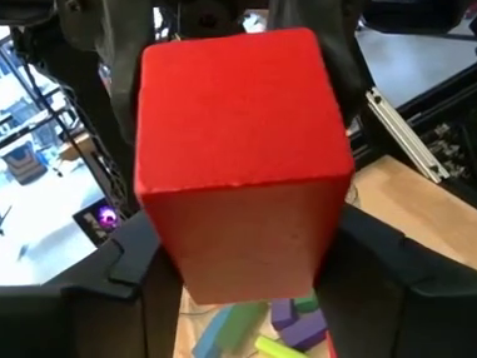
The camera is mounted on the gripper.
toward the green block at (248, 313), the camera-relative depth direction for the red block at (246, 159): farther
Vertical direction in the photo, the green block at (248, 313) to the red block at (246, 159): up.
